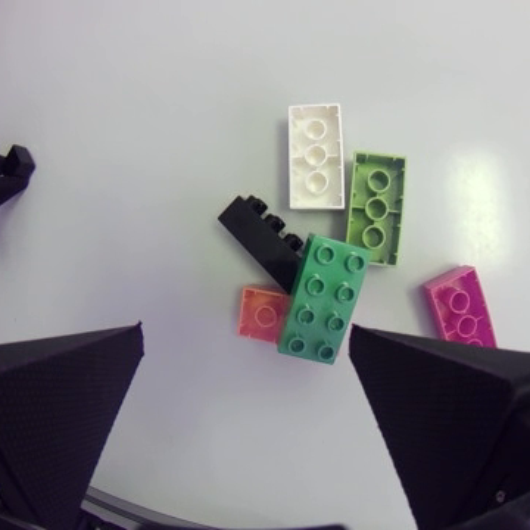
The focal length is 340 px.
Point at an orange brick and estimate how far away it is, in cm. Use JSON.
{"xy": [264, 311], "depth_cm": 19.8}
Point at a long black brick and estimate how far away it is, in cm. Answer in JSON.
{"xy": [262, 240], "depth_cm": 18.5}
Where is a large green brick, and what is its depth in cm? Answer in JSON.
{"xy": [326, 299], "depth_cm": 16.2}
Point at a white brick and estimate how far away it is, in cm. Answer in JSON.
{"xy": [317, 150], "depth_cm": 18.6}
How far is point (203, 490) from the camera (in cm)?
23.6
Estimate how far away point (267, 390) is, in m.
0.22
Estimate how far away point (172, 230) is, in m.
0.24
